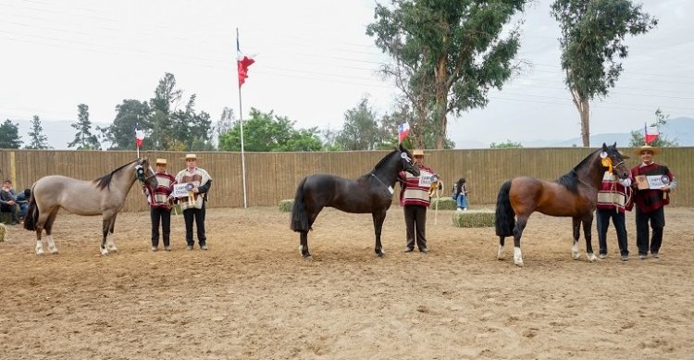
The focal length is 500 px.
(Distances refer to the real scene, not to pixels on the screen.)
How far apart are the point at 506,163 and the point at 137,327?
18.2 m

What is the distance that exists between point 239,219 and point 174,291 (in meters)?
9.54

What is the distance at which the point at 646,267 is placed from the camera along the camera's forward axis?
7.07 m

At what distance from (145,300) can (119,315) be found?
575 mm

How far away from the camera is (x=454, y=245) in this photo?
372 inches

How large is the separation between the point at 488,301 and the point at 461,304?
0.34m

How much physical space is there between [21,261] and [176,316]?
485cm

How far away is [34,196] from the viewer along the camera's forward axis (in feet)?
29.0

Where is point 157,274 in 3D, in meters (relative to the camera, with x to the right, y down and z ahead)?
(-2.61, 1.30, 6.84)

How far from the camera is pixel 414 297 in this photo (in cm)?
543

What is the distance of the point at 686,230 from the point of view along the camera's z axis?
11.5 metres

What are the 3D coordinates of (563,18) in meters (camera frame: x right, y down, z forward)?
(11.62, -8.71, 26.72)

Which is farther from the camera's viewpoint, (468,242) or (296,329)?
(468,242)

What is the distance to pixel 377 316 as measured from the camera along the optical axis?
4707 millimetres

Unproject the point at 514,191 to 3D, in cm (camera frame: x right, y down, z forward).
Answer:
(254, 17, 756)

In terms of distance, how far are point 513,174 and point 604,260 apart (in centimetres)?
1314

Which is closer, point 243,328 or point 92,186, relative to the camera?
point 243,328

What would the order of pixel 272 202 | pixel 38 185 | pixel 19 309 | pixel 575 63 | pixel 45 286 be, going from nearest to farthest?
pixel 19 309, pixel 45 286, pixel 38 185, pixel 272 202, pixel 575 63

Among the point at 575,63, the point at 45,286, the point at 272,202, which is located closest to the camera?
the point at 45,286

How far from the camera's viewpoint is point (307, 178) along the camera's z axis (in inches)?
313

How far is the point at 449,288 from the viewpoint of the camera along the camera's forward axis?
5.88 m

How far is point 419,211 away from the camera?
28.5 feet

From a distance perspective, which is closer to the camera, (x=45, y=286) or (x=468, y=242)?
(x=45, y=286)
